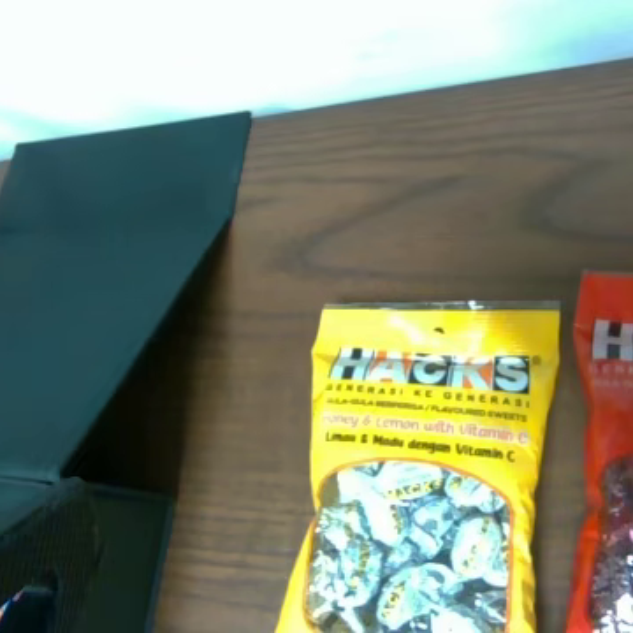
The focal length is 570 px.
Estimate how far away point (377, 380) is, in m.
0.256
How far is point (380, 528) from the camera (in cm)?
23.3
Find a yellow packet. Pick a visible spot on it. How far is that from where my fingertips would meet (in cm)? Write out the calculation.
Where the fingertips would meet: at (362, 523), depth ~ 9.5 cm
Yellow packet: at (433, 370), depth ~ 25.4 cm
Forward = object depth - fingertip depth = 25.4 - 9.5 = 15.9 cm
Right of the fingertips ~ 3.1 cm
Down from the fingertips ~ -1.0 cm
Distance = sqrt(forward**2 + right**2 + down**2) = sqrt(15.9**2 + 3.1**2 + (-1.0)**2) = 16.2 cm
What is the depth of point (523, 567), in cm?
21.7
